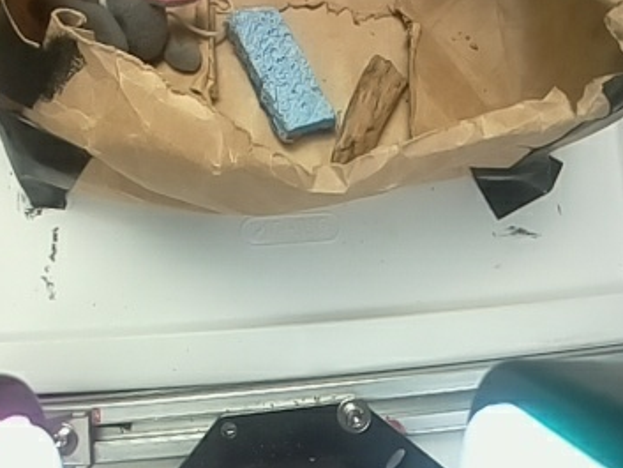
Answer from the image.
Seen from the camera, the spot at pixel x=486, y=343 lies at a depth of 301 mm.
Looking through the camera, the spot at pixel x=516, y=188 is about 292 mm away.
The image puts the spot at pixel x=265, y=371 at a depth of 288 mm.
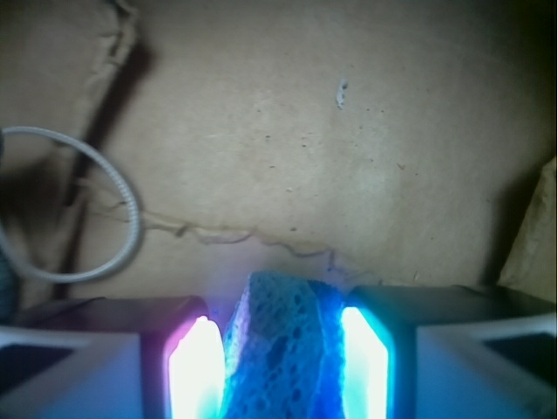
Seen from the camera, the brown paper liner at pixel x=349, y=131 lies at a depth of 67 mm.
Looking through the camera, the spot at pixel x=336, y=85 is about 67 mm away.
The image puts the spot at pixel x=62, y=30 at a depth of 64 mm.
